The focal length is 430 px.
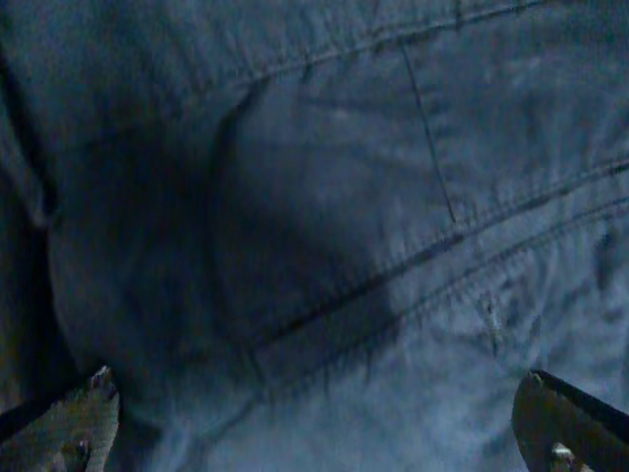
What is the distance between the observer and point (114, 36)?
9.6 cm

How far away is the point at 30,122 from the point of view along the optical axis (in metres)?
0.093

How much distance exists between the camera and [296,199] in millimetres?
115

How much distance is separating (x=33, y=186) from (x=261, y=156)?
53 millimetres

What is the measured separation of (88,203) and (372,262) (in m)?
0.076

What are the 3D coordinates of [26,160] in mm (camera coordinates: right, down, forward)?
(-64, -17, 94)

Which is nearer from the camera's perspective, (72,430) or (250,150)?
(72,430)

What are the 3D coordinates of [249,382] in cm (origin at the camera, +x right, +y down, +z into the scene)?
(-1.7, 3.9, 11.5)

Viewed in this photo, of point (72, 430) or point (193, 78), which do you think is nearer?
point (72, 430)

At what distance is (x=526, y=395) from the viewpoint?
0.297ft

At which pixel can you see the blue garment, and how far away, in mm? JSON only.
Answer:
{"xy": [426, 197], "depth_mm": 128}

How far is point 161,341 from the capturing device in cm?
10.6

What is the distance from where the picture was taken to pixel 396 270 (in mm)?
128

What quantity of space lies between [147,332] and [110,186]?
3.6 centimetres

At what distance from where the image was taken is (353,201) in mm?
121

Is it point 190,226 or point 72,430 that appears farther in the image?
point 190,226

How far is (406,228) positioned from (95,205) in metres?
0.084

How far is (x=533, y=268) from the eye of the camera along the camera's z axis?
0.472 feet
